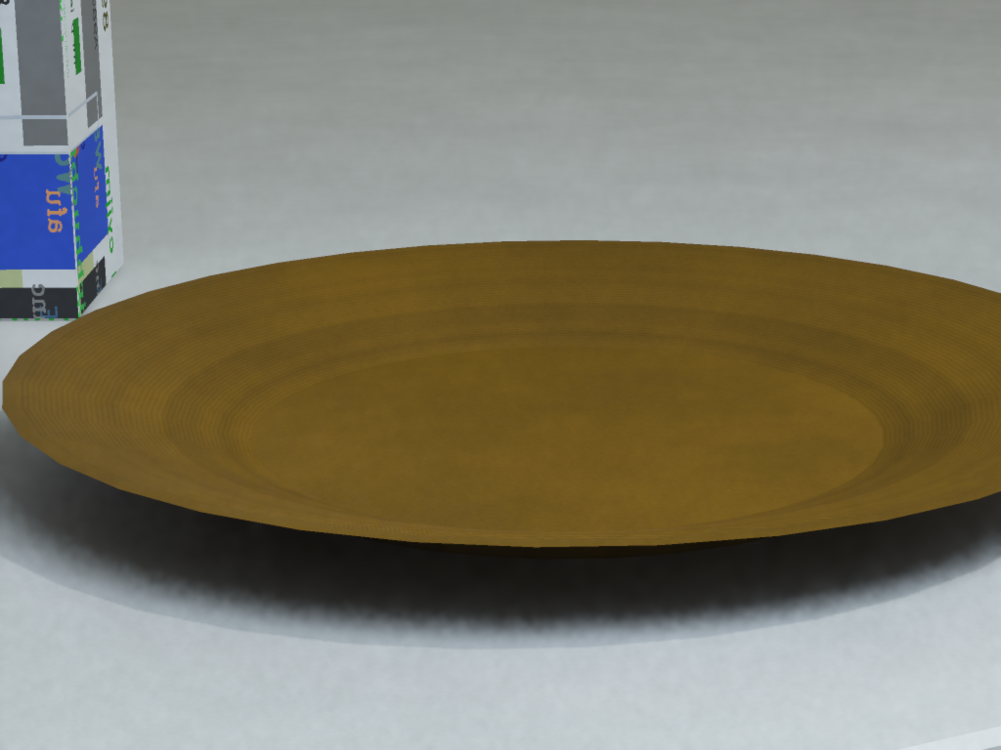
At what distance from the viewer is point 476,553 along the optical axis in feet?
1.39

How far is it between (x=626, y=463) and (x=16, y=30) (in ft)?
0.67

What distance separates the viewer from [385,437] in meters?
0.48

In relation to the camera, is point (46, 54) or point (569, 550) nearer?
point (569, 550)

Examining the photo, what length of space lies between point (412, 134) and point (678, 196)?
0.473ft

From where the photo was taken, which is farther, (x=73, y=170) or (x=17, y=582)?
(x=73, y=170)

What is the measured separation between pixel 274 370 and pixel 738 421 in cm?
10.3

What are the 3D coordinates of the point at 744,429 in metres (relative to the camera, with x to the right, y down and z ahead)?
(0.049, 0.011, 0.486)

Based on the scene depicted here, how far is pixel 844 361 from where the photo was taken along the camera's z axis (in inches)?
20.60

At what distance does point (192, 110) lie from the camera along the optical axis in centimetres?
90.1

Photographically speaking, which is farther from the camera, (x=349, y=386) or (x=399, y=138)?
(x=399, y=138)

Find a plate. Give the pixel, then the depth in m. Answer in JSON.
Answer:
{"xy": [534, 395], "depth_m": 0.511}

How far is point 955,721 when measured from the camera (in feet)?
1.17

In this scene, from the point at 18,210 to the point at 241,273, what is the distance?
0.213 ft

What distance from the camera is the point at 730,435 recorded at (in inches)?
18.98

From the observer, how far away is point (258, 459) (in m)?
0.47

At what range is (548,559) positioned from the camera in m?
0.42

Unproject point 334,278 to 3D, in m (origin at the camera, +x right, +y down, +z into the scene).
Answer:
(-0.039, -0.023, 0.567)
